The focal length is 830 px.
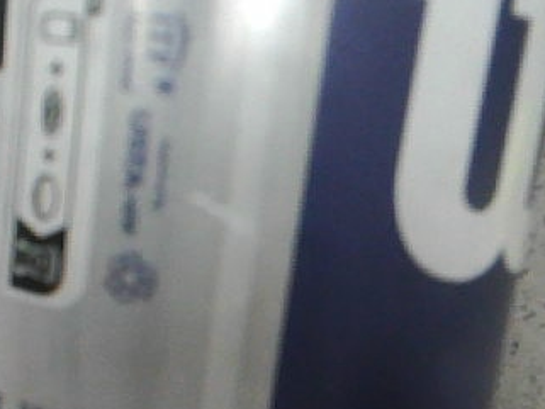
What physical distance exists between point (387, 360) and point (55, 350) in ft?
0.099

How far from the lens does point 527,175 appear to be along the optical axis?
0.088 metres

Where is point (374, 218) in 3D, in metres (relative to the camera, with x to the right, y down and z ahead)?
(0.009, 0.001, 0.075)

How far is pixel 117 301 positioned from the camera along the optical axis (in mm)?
71

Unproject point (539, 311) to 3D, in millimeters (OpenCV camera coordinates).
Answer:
(54, 22, 181)

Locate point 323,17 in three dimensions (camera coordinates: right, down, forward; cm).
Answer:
(0.4, -1.5, 7.0)

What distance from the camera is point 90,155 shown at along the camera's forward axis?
70 mm

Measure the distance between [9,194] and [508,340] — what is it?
5.18 inches

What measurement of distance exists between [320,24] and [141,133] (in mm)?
17

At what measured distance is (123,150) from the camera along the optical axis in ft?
0.227

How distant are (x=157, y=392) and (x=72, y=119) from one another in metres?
0.025

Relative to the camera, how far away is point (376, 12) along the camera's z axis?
0.072 m

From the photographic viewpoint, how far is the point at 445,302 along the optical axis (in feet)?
0.264

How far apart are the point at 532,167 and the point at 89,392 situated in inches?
1.95

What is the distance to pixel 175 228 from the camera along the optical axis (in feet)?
0.229

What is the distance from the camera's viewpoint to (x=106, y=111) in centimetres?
6.9

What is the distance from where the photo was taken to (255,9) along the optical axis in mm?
68
